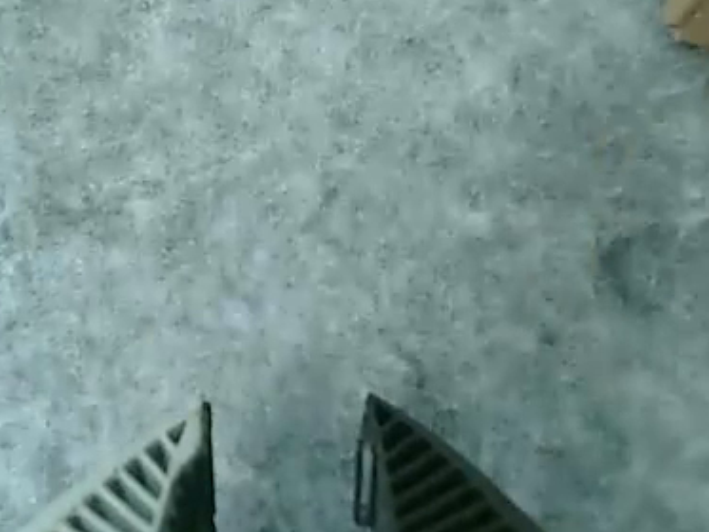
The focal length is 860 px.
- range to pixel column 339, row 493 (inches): 6.1
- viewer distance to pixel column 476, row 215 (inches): 7.0
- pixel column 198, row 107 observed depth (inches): 7.3
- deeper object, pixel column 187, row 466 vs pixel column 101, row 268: pixel column 101, row 268
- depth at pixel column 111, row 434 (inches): 6.2
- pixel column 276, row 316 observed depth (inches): 6.6
